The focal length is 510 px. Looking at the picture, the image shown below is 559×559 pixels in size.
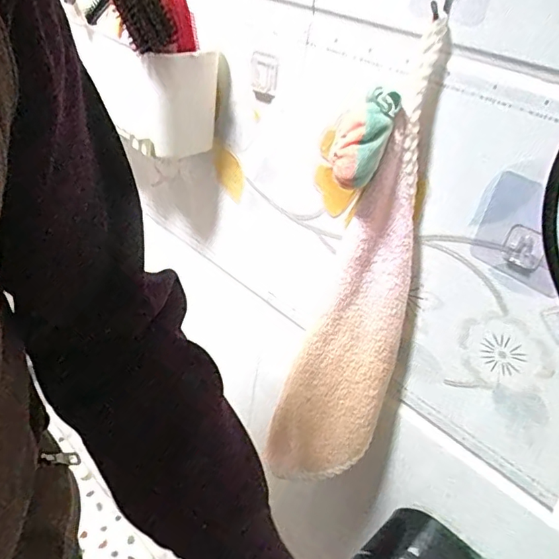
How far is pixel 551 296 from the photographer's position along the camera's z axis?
350 millimetres

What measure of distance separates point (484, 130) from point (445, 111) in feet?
0.110

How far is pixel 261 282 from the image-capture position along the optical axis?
581 millimetres

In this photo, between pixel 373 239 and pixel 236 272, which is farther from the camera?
pixel 236 272

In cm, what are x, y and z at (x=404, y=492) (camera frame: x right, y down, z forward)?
(12.4, 21.2, 51.2)

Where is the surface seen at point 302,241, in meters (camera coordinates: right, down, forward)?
(0.023, -0.038, 0.515)

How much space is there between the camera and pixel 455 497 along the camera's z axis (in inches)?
18.58

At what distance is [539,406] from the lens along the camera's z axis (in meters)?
0.380

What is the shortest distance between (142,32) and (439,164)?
290 millimetres

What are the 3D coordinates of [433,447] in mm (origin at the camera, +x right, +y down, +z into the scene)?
(142, 155, 474)

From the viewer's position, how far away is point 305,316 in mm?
548

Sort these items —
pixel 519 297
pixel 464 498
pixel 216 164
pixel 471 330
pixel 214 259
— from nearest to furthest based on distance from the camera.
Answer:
pixel 519 297, pixel 471 330, pixel 464 498, pixel 216 164, pixel 214 259

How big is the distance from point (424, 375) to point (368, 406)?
0.056m

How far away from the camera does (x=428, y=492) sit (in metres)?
0.491

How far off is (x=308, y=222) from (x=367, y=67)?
0.501 ft

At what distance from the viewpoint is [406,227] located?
391 millimetres

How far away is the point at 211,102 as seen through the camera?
1.684ft

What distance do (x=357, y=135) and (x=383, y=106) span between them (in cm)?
3.8

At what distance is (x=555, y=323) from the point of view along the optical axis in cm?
35.5

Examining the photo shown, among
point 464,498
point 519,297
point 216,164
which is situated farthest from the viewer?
point 216,164

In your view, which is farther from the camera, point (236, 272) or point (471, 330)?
point (236, 272)

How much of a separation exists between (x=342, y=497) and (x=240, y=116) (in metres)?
0.442

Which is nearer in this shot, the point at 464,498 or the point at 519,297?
the point at 519,297
